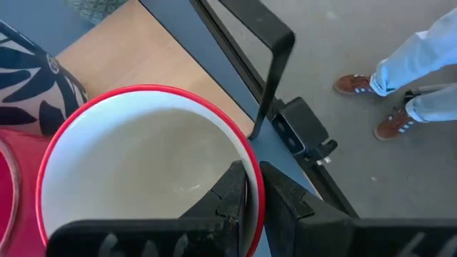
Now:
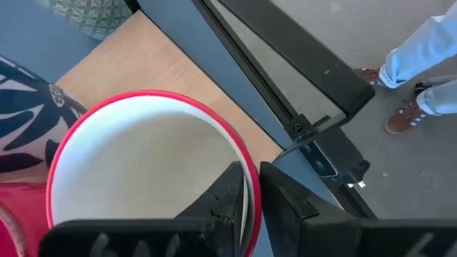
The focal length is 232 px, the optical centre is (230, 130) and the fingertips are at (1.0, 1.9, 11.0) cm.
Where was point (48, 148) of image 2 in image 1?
[42, 109]
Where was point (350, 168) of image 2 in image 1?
[316, 144]
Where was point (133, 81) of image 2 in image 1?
[128, 62]
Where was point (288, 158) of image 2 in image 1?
[266, 138]
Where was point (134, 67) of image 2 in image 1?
[128, 48]
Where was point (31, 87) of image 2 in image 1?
[29, 51]
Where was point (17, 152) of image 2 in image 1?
[14, 106]
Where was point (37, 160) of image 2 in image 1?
[31, 118]
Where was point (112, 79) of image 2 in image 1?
[106, 57]
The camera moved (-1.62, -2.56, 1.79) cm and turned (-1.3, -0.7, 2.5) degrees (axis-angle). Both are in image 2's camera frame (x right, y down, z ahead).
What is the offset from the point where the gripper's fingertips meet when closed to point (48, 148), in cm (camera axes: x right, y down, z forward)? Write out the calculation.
Same point in image 1: (42, 109)
Lens distortion: small
Corrected for the turn = (42, 109) rotated by (1.3, 0.7, -2.5) degrees = (45, 112)
Parallax in y = 112 − 148 = -36 px
Pixels from centre = 112 − 130 = -18 px
Depth = (focal length × move down − pixels from centre × move ahead) ÷ parallax = (232 × (-2.56) − (-18) × 1.79) ÷ (-36) = (-593.92 − (-32.22)) ÷ (-36) = -561.7 ÷ (-36) = 15.6 cm
Right of the camera ≈ -12.4 cm
Down from the camera ≈ 1.2 cm
Offset = (right, down, depth) − fingertips = (-12.4, 1.2, 15.6) − (1.0, 1.9, 11.0) = (-13.4, -0.7, 4.6) cm
Would closing now pinch that exact spot? no
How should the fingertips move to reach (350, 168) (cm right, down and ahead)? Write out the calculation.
Same point in image 1: (316, 144)
Lens distortion: small
Corrected for the turn = (316, 144) rotated by (1.3, 0.7, -2.5) degrees = (320, 135)
Parallax in y = 135 − 168 = -33 px
Pixels from centre = 135 − 130 = 5 px
Depth = (focal length × move down − pixels from centre × move ahead) ÷ parallax = (232 × (-2.56) − 5 × 1.79) ÷ (-33) = (-593.92 − 8.95) ÷ (-33) = -602.87 ÷ (-33) = 18.3 cm
Right of the camera = (x − centre x) × depth ÷ focal length = (350 − 230) × 18.3 ÷ 232 = 9.5 cm
Down from the camera = (y − centre y) × depth ÷ focal length = (168 − 130) × 18.3 ÷ 232 = 3.0 cm
Offset = (right, down, depth) − fingertips = (9.5, 3.0, 18.3) − (1.0, 1.9, 11.0) = (8.5, 1.1, 7.3) cm
Would closing now pinch that exact spot? no
